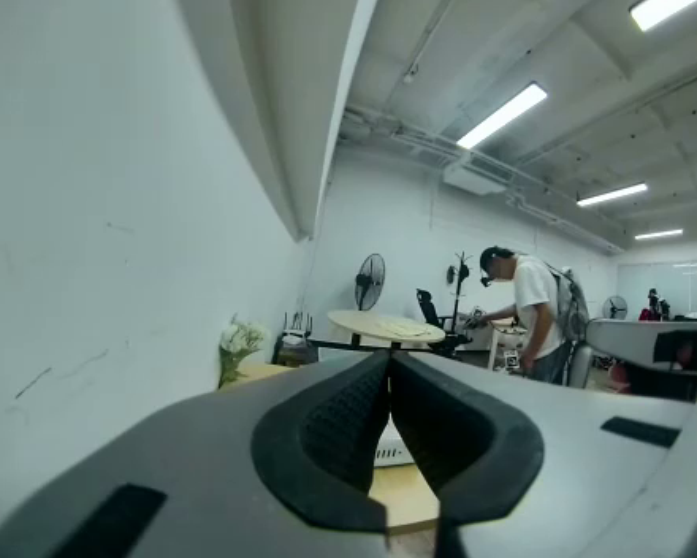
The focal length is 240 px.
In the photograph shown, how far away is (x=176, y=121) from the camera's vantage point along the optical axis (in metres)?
0.20

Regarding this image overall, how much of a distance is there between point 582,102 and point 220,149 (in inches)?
135.12

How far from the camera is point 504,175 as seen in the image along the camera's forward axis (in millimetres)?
2873

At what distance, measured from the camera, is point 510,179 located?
288.1 cm

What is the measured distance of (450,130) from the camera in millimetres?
2685

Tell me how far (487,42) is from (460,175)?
6.631ft

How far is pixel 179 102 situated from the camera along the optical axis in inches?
7.60

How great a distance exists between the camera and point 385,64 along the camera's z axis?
1.64 metres

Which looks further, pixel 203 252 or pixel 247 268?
pixel 247 268

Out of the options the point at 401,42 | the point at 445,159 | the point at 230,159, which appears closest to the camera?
the point at 230,159

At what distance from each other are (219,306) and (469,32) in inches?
96.46

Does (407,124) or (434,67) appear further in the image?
(407,124)

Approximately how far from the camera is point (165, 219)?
25.7cm

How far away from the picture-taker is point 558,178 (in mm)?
3216

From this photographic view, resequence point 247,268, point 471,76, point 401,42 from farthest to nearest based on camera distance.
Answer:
point 471,76 → point 401,42 → point 247,268

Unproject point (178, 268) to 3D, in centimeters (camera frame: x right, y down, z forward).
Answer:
(-24.9, -0.8, 32.1)

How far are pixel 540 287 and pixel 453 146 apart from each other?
2.79m

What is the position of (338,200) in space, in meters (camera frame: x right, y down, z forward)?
(-0.166, -1.130, 3.341)

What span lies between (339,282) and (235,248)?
9.325 ft

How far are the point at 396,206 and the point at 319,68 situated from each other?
3.30m

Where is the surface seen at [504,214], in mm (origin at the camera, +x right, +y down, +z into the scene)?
(2857, -1116, 3707)

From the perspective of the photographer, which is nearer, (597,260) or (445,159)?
(445,159)

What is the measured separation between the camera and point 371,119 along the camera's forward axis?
8.288 feet
